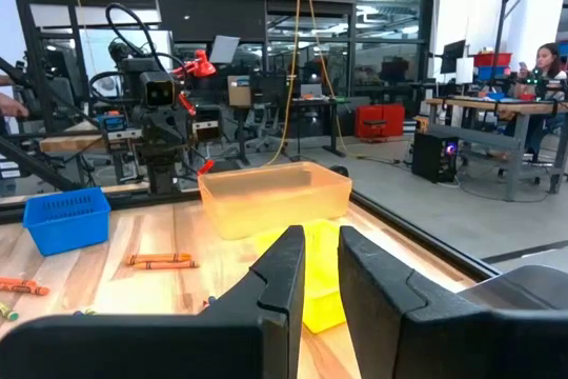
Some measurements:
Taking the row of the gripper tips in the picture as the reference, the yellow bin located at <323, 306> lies below it.
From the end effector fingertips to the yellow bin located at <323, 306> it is 24.5 cm.
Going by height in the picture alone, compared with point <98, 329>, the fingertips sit higher.
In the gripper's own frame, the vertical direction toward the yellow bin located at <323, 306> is down.
